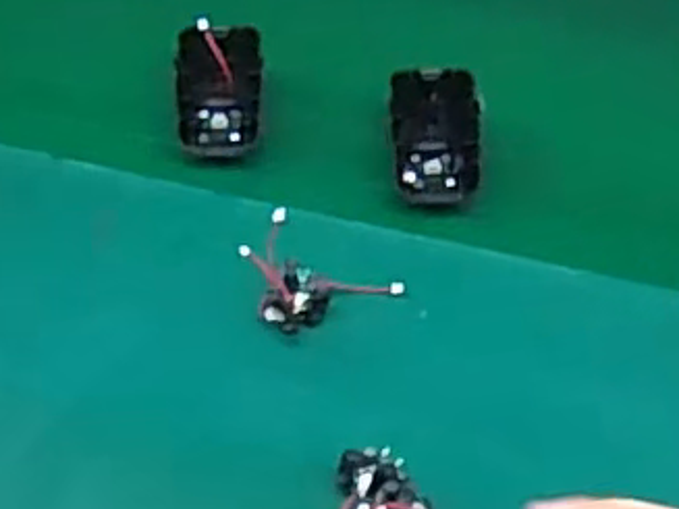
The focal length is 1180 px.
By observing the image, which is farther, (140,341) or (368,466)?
(140,341)

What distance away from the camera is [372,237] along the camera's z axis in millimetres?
564

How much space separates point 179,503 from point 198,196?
0.501 ft

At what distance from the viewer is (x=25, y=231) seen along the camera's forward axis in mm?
560

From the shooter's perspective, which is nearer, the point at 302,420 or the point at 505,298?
the point at 302,420

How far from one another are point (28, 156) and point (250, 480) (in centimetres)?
20.4

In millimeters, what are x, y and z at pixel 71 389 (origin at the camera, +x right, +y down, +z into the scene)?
(-121, 61, 523)

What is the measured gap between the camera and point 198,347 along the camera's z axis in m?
0.53

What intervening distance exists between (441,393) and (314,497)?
7.9cm

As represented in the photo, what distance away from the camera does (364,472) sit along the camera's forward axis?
483 millimetres

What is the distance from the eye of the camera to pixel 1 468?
1.654 ft

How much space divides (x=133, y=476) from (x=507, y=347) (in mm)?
182

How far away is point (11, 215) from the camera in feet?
1.85

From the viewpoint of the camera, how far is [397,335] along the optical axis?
1.778 ft

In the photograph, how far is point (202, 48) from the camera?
0.59 m

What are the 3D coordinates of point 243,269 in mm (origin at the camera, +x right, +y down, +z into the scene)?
(-45, 7, 548)

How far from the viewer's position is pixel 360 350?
53.4cm

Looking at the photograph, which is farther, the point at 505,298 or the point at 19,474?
the point at 505,298

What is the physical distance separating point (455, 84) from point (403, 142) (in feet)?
0.13

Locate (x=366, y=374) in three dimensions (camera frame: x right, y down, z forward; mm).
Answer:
(12, 54, 530)

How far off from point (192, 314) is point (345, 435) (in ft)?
0.30
